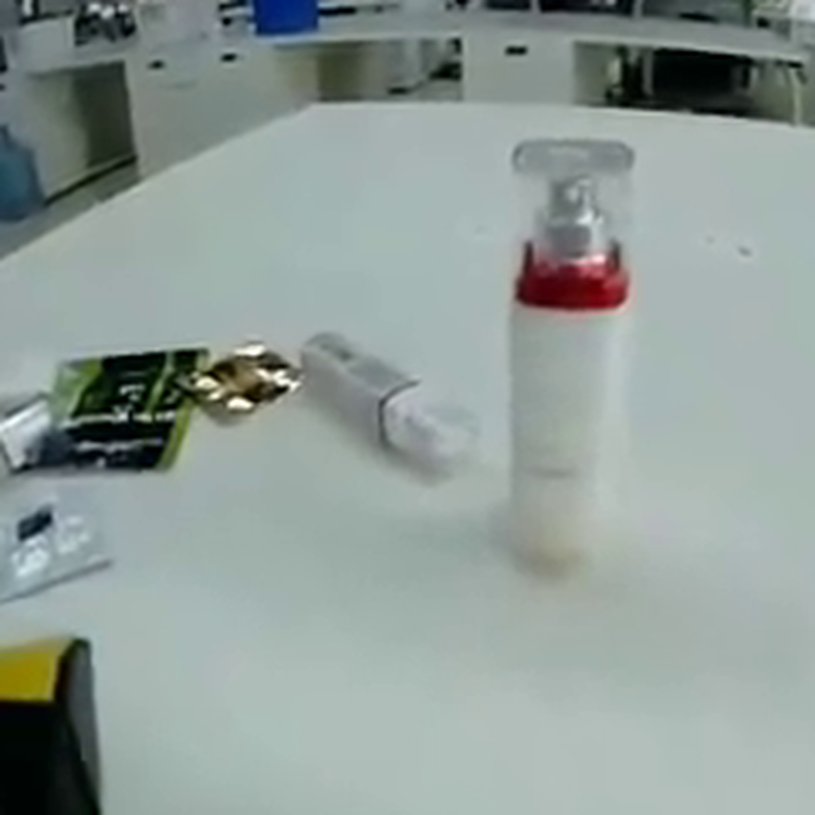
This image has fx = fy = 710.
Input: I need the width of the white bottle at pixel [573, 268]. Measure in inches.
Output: 1.5
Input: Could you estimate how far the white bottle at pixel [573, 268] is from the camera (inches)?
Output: 9.0
